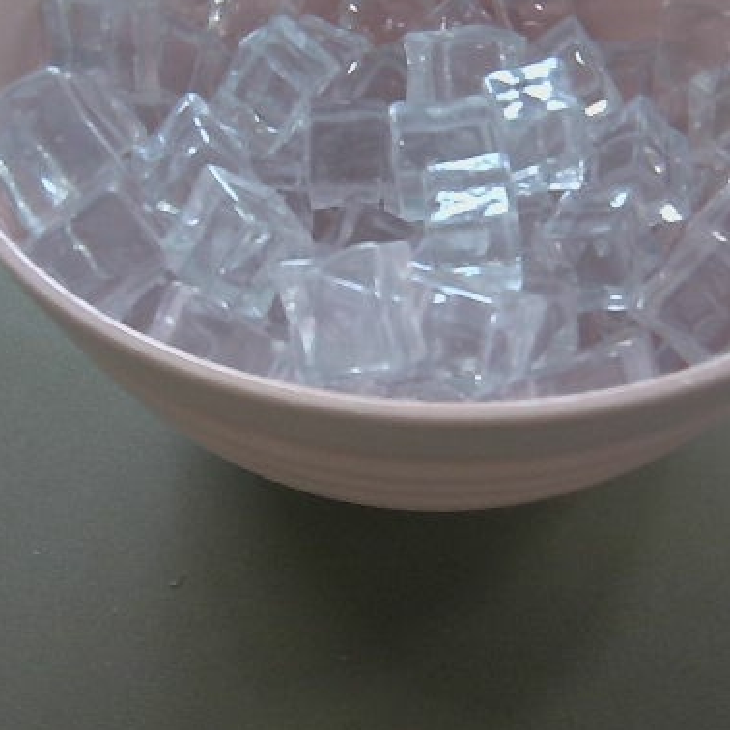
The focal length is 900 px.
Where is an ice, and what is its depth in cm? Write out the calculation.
Pixel: (449, 62)
Edge pixels: (407, 67), (523, 58)
Apparent size = sqrt((523 - 407)^2 + (67 - 58)^2) = 116 px
True size ≈ 2.9 cm
Depth = focal length * true size / apparent size = 900 * 2.9 / 116 = 22.5 cm
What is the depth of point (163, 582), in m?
0.214
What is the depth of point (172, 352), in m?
0.131
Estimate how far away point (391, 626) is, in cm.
20.7
